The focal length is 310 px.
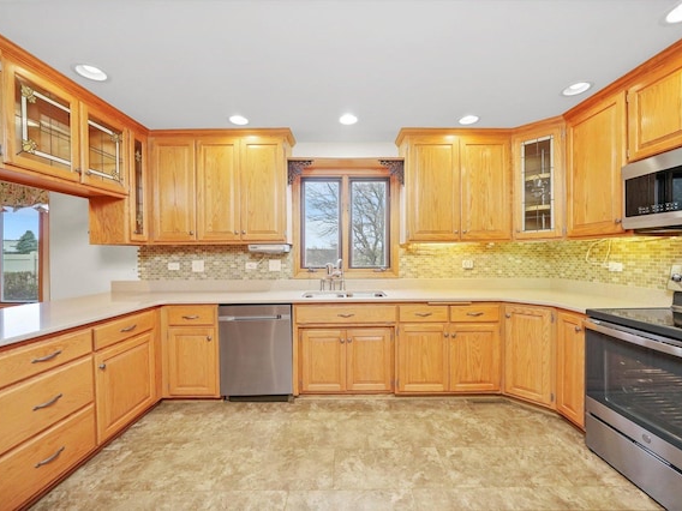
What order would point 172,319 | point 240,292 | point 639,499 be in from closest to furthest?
point 639,499
point 172,319
point 240,292

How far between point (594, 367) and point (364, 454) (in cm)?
148

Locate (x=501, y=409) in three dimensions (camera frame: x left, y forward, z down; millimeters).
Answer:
(-1248, 2405, 1199)

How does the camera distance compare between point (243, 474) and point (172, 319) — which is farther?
point (172, 319)

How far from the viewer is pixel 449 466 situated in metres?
1.78

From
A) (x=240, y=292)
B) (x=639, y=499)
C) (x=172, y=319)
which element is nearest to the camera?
(x=639, y=499)

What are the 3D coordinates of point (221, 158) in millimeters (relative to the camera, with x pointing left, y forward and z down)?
(1057, 2799, -859)

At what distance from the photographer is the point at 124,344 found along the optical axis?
2.15 metres

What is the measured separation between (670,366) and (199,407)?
295cm

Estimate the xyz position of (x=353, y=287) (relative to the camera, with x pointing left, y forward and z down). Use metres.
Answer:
(-0.13, 3.09, 0.31)

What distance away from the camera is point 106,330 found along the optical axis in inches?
78.3

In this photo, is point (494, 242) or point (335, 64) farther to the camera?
point (494, 242)

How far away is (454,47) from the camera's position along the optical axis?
1.65 meters

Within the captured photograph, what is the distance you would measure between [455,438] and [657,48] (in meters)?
2.56

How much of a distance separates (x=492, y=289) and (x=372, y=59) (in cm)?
232

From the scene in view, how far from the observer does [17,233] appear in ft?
11.2

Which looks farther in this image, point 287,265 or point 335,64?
point 287,265

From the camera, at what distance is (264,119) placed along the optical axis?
257cm

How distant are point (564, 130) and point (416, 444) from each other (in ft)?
8.63

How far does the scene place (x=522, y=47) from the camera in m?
1.65

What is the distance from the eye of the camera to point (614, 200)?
2059 millimetres

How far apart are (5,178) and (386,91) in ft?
7.75

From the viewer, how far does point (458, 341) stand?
254 cm
